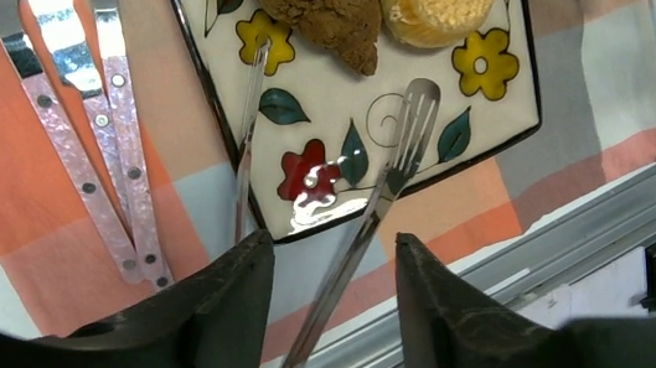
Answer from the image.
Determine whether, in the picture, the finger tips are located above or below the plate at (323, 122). Below.
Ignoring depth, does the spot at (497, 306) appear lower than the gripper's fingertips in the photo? Yes.
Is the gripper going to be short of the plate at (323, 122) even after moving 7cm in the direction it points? Yes.
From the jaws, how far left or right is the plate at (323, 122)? Left by 1.2cm.
